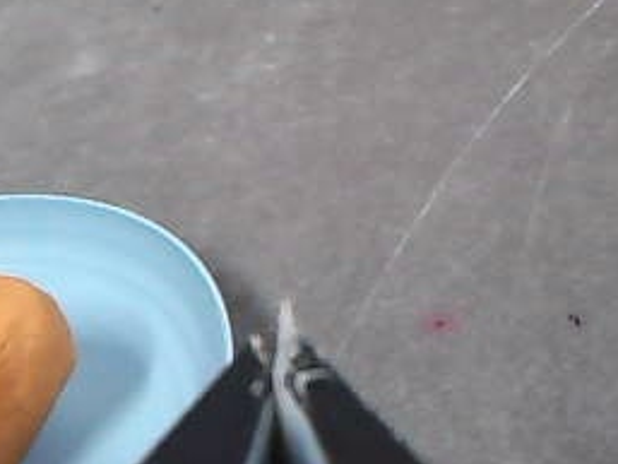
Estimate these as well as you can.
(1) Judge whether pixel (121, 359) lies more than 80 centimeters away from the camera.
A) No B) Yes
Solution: A
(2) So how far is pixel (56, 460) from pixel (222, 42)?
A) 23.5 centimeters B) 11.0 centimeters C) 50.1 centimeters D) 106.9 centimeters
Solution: A
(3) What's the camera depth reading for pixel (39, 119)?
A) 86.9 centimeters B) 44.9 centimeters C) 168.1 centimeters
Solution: B
